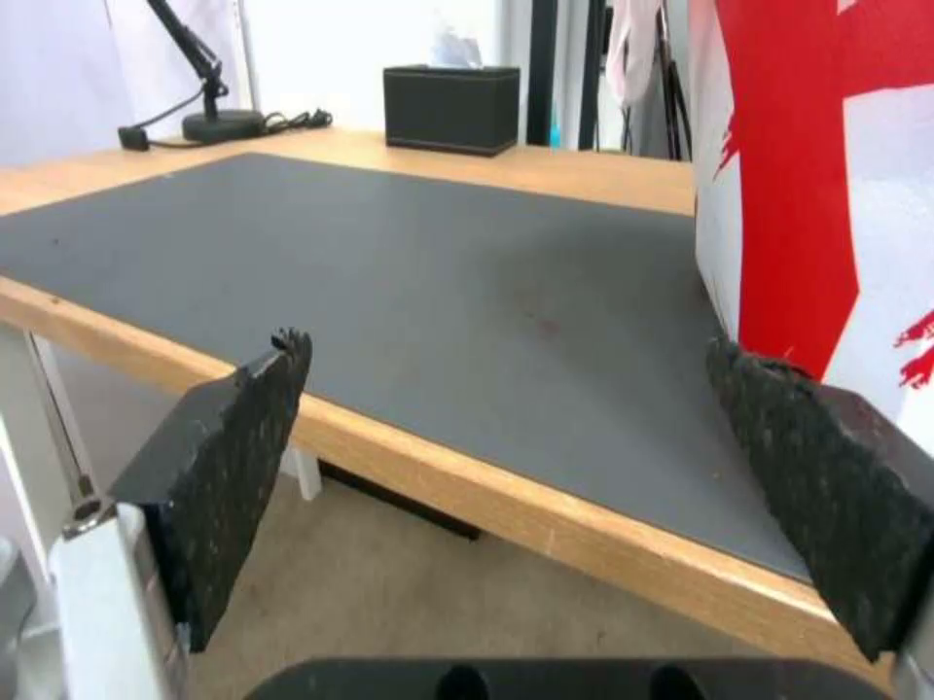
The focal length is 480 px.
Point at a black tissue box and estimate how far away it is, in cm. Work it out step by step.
Position in the image: (462, 110)
Endpoints: (385, 108), (518, 111)
Size in the image = √((518 - 385)² + (111 - 108)²) = 133 px
Real size ≈ 22.5 cm
Distance = focal length · real size / size in the image = 480 · 22.5 / 133 = 81.2 cm
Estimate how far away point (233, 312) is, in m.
0.358
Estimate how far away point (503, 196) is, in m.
0.587
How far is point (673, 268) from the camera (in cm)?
42.0
